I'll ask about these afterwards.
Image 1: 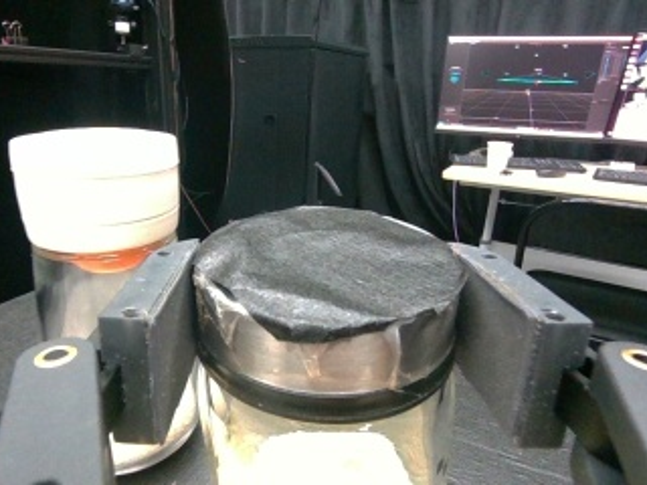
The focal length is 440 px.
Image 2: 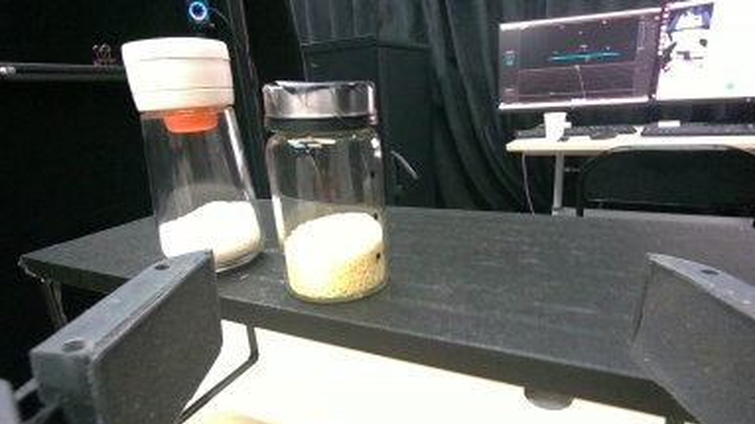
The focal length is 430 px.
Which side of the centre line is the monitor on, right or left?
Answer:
Right
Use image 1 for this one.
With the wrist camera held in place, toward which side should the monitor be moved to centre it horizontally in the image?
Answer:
Left
